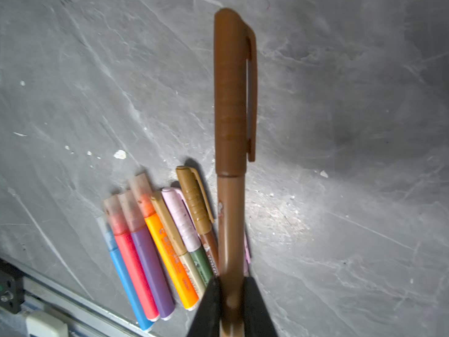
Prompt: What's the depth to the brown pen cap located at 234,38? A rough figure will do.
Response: Its depth is about 0.07 m.

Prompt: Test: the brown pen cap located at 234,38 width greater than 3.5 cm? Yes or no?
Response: No.

